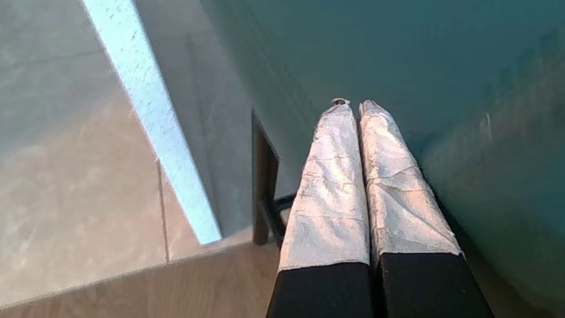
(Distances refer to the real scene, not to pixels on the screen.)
Please give distance of the spot at pixel <43, 83> from the spot at pixel <36, 52>. Answer: ~13.1 cm
Say whether the spot at pixel <43, 83> is located less than 70 cm from the camera that shot this. Answer: no
Estimate the real-world distance between the spot at pixel <322, 286> and the spot at pixel <66, 180>. Answer: ~94.8 cm
Would you say the spot at pixel <36, 52> sits under 210 cm away from the camera? Answer: yes
Checking: how far is the spot at pixel <27, 81> from the spot at pixel <108, 216>? Answer: ~47.4 cm
the spot at pixel <66, 180> further from lens than the spot at pixel <322, 286> Answer: yes
How far from the camera would you say the spot at pixel <27, 81> is? Answer: ~109.0 cm
